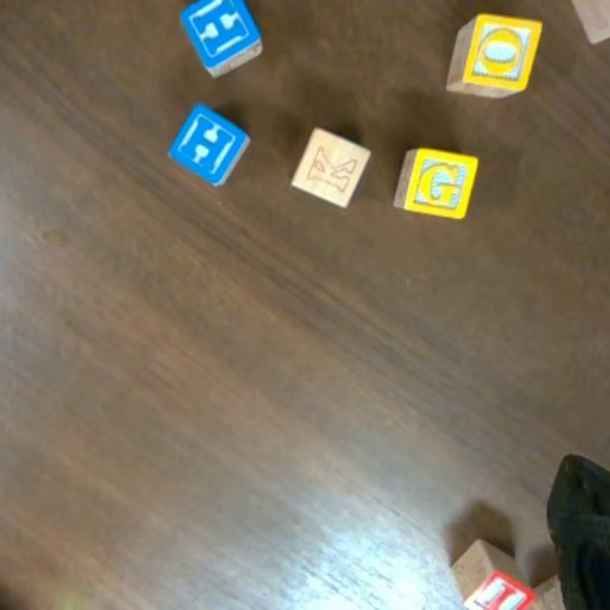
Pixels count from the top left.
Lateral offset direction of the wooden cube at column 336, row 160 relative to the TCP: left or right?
The wooden cube at column 336, row 160? right.

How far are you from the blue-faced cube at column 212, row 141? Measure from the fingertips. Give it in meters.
About 0.218 m from the blue-faced cube at column 212, row 141.

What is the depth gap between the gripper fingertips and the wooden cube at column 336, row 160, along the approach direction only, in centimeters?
Roughly 20.9 cm.

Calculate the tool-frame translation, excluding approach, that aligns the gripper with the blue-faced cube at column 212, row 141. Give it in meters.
It's 0.016 m to the left and 0.024 m up in the gripper's frame.

